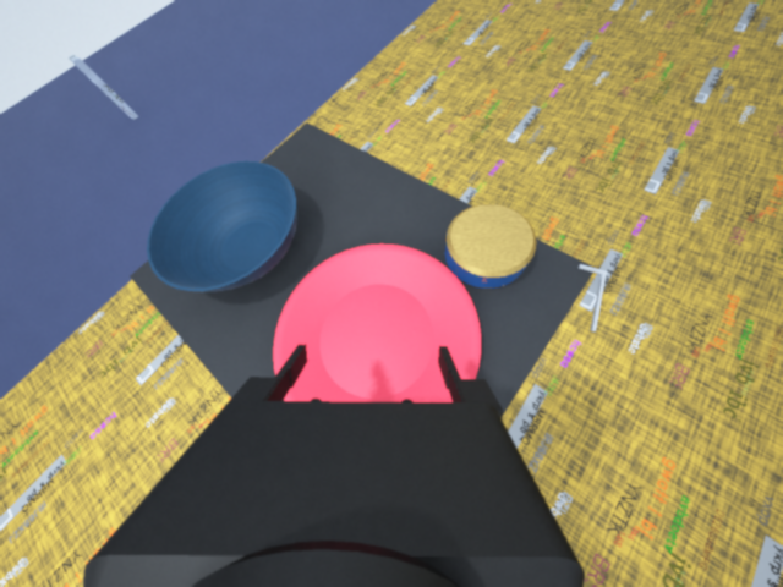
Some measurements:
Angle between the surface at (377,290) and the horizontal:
1°
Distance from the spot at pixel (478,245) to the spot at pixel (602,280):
127 millimetres
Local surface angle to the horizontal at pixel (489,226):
0°
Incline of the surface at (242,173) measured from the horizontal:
67°
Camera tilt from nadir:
23°
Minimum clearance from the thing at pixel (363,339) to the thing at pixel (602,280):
103 millimetres
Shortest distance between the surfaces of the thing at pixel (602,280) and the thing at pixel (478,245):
51 millimetres
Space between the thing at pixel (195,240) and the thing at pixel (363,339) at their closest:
32 millimetres
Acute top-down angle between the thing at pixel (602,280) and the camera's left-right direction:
66°
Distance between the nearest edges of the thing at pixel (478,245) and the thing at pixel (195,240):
158 millimetres
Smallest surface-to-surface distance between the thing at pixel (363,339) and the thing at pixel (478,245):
5 millimetres
